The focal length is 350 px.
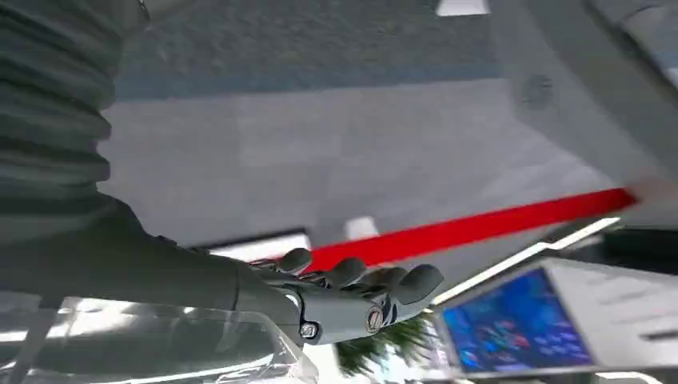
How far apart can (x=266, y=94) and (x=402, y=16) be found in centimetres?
58.4

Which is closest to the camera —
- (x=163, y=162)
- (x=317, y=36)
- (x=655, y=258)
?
(x=655, y=258)

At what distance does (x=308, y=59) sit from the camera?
1272mm

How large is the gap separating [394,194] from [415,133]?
74.5cm

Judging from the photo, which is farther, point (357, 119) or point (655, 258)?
point (357, 119)

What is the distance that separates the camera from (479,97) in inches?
69.58

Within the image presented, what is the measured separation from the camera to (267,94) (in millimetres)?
1384

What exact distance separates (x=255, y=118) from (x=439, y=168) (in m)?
1.390

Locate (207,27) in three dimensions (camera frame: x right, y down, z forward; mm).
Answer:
(-411, -518, 1067)

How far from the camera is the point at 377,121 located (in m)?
1.724

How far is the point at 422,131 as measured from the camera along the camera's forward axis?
1913 mm

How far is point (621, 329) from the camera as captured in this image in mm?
4418

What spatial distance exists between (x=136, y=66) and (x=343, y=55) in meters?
0.711

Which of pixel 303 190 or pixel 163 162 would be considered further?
pixel 303 190

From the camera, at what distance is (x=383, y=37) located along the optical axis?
1.259m

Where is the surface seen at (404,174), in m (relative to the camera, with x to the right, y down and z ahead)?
(0.432, -0.137, 2.326)

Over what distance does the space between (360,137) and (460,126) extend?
61.1 centimetres

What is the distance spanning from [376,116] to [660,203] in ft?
3.872

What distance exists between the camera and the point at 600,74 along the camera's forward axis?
795mm

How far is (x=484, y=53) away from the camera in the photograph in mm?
1478

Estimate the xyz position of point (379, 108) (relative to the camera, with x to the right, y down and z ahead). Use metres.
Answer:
(0.187, -0.406, 1.632)

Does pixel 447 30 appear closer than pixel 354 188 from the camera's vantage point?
Yes

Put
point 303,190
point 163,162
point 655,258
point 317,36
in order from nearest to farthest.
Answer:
1. point 655,258
2. point 317,36
3. point 163,162
4. point 303,190
